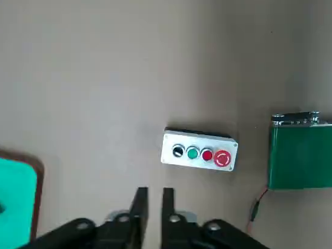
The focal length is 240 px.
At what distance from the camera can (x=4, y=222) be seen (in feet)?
2.119

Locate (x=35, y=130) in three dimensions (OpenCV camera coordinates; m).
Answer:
(-0.332, 0.015, 0.599)

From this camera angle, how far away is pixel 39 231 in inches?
25.94

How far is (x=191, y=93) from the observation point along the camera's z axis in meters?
0.575

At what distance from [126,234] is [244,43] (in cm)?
54.8

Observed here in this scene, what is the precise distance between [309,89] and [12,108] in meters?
0.738

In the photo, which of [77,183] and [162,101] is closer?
[162,101]

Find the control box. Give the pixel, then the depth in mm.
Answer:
[199,154], 531 mm

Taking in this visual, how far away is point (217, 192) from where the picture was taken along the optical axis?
0.629m

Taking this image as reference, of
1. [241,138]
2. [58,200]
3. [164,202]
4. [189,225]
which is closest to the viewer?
[189,225]

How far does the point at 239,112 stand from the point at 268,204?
27.0 cm

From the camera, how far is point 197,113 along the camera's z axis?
0.585 m

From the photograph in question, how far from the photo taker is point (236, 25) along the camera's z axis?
541 millimetres

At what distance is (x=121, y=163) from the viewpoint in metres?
0.615

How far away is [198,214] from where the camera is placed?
0.643m

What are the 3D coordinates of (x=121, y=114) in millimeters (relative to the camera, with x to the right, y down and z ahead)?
(-112, -24, 588)

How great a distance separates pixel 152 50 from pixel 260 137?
0.344m

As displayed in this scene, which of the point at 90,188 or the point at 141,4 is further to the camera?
the point at 90,188
